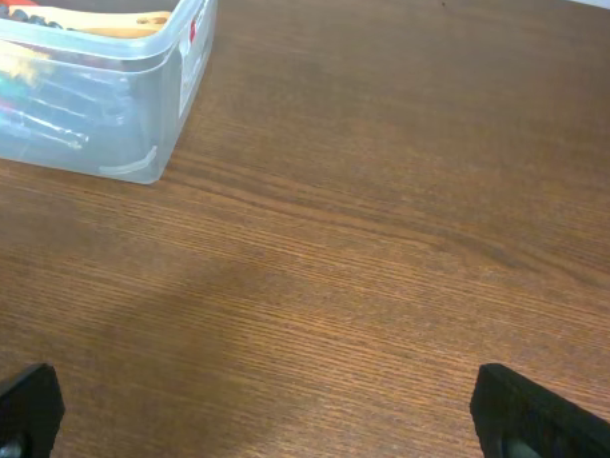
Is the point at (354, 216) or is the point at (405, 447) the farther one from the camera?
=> The point at (354, 216)
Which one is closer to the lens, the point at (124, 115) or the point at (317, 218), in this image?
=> The point at (124, 115)
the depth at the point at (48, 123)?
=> Around 21.7 centimetres
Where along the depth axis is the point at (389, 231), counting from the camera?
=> Around 27.3 centimetres
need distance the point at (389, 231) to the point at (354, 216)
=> Around 2.3 centimetres
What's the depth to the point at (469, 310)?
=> Around 25.2 centimetres
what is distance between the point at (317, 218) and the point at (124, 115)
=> Around 12.4 centimetres
